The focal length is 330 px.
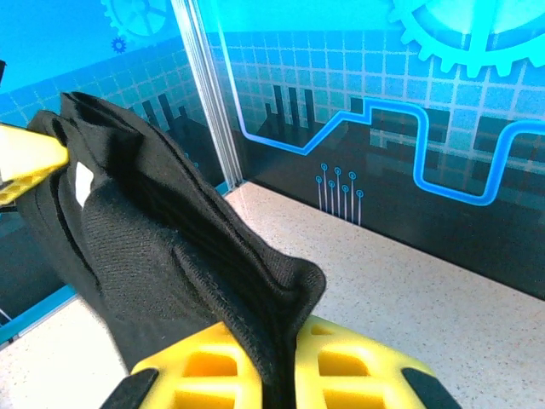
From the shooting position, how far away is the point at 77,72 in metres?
0.656

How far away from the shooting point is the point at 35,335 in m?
0.659

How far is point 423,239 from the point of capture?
0.649 metres

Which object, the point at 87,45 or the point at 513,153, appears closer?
the point at 513,153

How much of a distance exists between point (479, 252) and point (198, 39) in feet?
2.446

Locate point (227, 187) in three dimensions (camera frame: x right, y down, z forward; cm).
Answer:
(-14.0, -6.1, 102.0)

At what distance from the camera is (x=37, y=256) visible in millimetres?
712

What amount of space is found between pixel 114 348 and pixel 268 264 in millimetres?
633

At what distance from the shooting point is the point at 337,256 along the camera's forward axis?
69.1cm

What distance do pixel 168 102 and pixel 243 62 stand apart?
0.699 feet

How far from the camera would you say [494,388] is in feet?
1.485

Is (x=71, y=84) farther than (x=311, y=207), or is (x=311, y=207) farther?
(x=311, y=207)

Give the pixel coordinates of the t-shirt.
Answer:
(179,264)

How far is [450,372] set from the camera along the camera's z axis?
1.567 feet

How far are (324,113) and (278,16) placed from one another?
0.198m

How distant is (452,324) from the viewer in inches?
21.05

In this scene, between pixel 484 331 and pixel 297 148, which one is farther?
pixel 297 148

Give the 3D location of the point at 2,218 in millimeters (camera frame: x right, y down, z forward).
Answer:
(-530, 21, 646)
